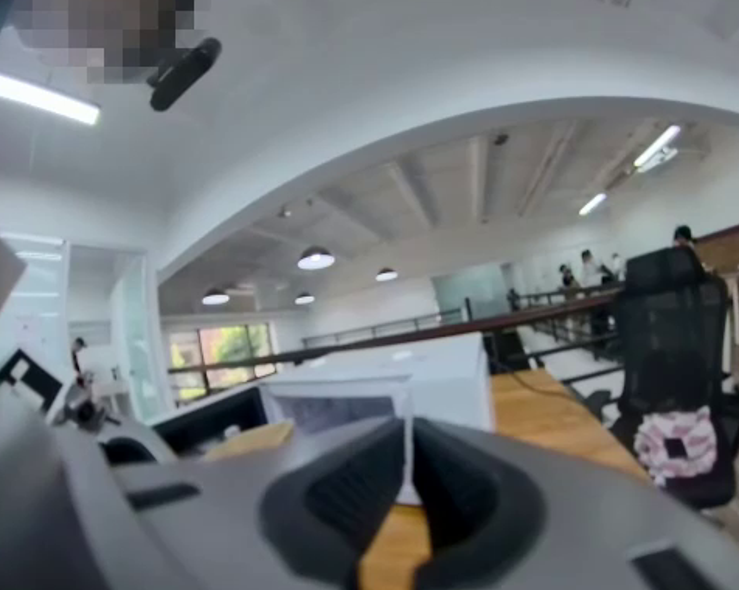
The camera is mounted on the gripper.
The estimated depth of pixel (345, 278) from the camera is 5.99 m.
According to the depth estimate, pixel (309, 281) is 6.36 m from the camera.
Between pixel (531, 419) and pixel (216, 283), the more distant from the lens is pixel (216, 283).
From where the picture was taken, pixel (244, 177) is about 1.79 m away.
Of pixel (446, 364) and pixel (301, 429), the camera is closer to pixel (446, 364).
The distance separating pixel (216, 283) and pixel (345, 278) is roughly 3.15 m.
